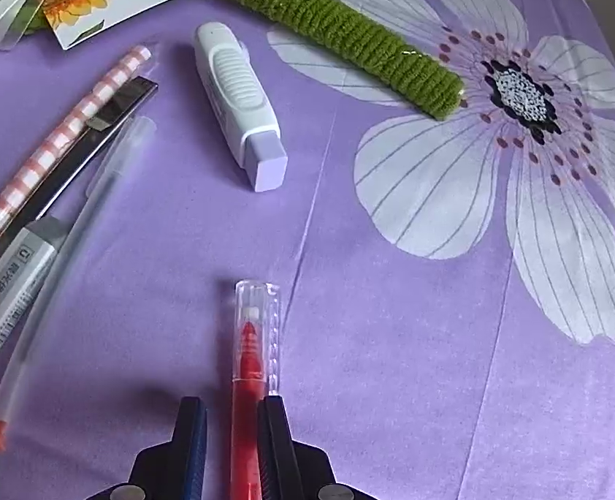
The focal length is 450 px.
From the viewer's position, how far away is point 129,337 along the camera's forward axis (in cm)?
13.4

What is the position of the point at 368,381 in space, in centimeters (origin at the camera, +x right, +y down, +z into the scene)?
(2.1, 4.2, 14.1)

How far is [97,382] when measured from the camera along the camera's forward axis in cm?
12.6

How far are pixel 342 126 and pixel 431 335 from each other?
0.09 meters

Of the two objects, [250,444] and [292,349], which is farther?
[292,349]

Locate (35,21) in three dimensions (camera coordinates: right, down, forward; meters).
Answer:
(-0.124, -0.115, 0.168)

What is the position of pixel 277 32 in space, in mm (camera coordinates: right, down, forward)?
(-11, -107, 203)

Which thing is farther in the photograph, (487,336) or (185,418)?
(487,336)

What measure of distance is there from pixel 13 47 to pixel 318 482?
23.1 cm

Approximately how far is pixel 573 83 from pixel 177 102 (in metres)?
0.23

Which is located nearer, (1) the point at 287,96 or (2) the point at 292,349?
(2) the point at 292,349

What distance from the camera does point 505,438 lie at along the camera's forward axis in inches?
5.49

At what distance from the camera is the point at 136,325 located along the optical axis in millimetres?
136

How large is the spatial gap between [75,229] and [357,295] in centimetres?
10.0

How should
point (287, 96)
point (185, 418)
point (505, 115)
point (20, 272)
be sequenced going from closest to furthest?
point (185, 418) → point (20, 272) → point (287, 96) → point (505, 115)

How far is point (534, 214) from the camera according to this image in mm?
182

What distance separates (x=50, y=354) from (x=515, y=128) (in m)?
0.23

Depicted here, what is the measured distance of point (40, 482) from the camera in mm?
108

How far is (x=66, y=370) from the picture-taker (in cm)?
12.5

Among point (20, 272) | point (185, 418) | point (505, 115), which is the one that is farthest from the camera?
point (505, 115)

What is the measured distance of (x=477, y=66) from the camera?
217mm

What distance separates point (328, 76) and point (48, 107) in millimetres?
125

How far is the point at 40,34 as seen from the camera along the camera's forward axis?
0.606ft
